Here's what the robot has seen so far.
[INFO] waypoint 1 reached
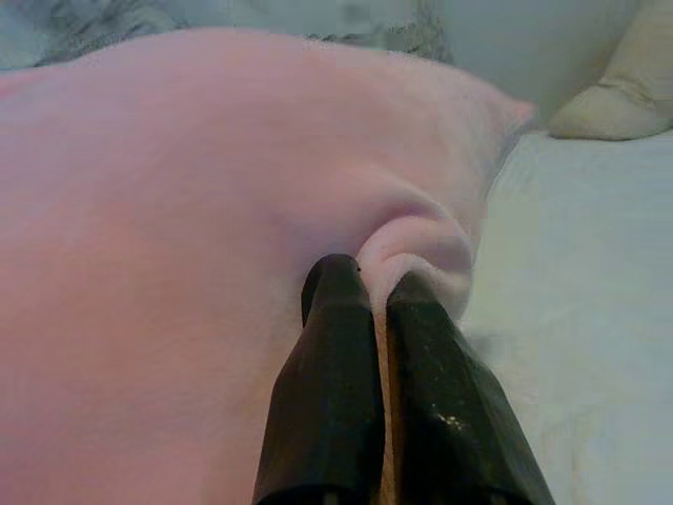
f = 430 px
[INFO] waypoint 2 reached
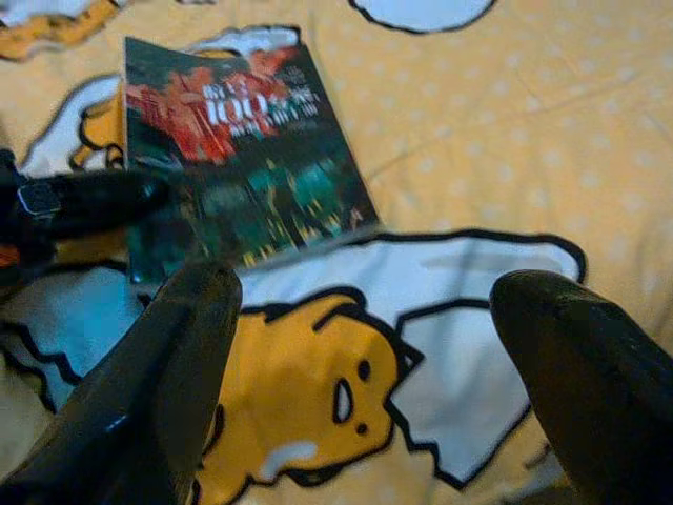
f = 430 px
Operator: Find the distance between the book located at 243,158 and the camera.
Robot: 27.7 cm or so.
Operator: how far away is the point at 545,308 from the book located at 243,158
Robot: The distance is about 23.1 cm.
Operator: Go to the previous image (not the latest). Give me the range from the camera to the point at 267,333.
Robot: That's 9.5 cm.
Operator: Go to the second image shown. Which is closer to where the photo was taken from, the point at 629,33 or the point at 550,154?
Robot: The point at 550,154 is closer.
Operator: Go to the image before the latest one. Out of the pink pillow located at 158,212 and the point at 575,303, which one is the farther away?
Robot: The point at 575,303, by depth.
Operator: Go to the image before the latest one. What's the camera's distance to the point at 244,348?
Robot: Approximately 9.1 cm.
